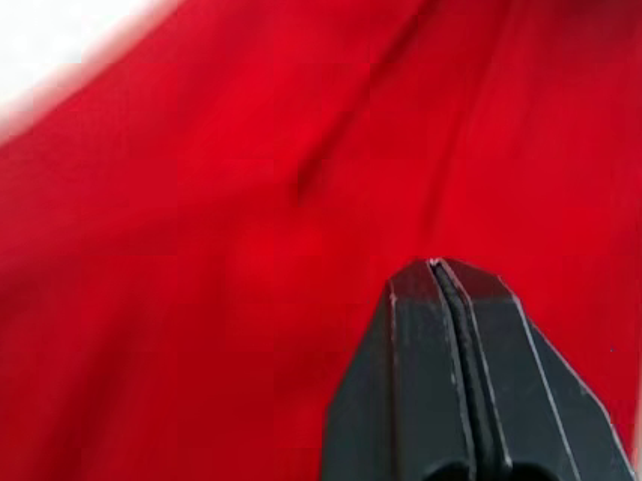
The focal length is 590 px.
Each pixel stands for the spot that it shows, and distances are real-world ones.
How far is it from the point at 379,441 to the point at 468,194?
0.369 ft

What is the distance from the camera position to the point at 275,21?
6.96 inches

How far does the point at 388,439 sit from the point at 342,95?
12.5 cm

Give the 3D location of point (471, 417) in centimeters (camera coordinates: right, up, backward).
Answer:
(1.5, -1.8, -6.0)

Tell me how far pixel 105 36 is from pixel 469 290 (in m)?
0.134

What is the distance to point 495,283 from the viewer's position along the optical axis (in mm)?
76

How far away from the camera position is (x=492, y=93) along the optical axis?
18.4 cm

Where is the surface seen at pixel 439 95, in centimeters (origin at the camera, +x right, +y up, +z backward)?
(3.6, 4.4, -17.8)

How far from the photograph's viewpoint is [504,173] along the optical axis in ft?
0.549

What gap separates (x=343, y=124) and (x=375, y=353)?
0.340 ft

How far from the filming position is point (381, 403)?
2.48 inches

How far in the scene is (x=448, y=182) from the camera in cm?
16.2

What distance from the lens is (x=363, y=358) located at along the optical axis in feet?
0.229

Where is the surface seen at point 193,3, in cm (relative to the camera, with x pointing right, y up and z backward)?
(-3.8, 7.0, -17.7)

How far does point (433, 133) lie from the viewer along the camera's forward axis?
0.557 feet

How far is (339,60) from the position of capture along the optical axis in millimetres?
174
